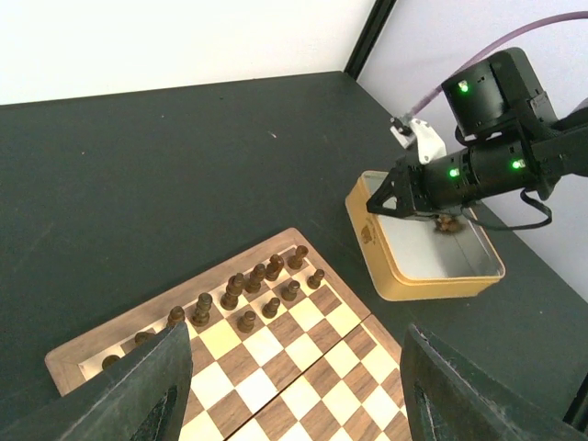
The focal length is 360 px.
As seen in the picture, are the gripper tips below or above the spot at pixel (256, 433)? above
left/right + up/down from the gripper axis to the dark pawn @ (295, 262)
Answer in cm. left: 0.5 cm and down: 15.0 cm
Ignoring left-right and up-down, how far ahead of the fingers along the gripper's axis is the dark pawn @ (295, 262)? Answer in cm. 28.4 cm
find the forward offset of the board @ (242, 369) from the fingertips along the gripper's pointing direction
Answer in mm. 170 mm
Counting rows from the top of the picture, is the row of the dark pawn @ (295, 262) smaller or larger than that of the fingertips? smaller
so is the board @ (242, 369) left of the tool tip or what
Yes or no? yes
